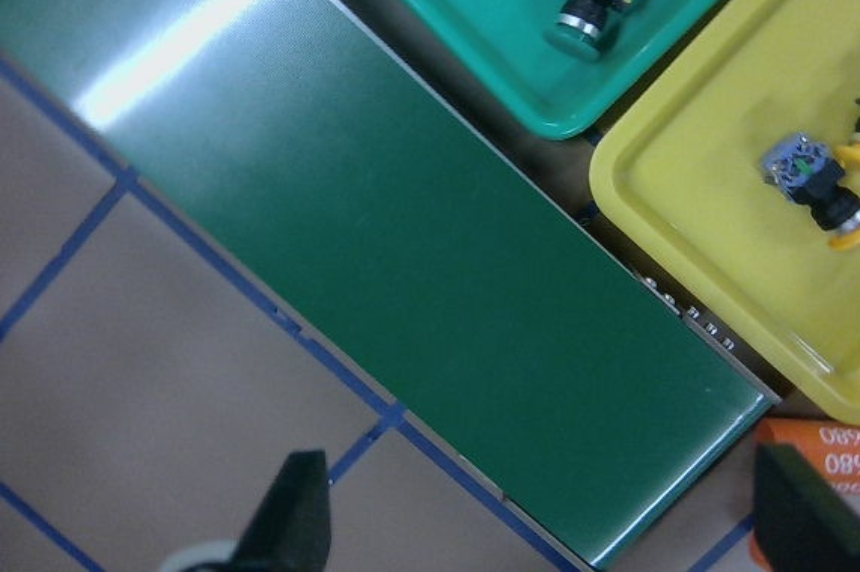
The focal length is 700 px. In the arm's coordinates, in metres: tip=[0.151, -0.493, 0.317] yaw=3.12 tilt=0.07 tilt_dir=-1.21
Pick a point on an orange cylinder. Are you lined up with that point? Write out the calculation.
Orange cylinder: at (859, 459)
Going straight down, the gripper lands at: (518, 290)
Error right in the picture ≈ 0.207 m
Error up in the picture ≈ -0.114 m
Picture right, in the arm's axes = (cos(yaw), sin(yaw)) = (cos(3.12), sin(3.12)) = (-1.000, 0.022)
Picture up, in the arm's axes = (-sin(yaw), cos(yaw)) = (-0.022, -1.000)
Move = error right × picture right + error up × picture up = 0.207 × (-1.000, 0.022) + (-0.114) × (-0.022, -1.000) = (-0.204, 0.119) m
Target = tip + move = (0.151, -0.493) + (-0.204, 0.119) = (-0.053, -0.374) m
Length of the move = √((-0.204)² + 0.119²) = 0.236 m
Lined up (within 0.02 m)? 0.236 ≥ 0.02, so no
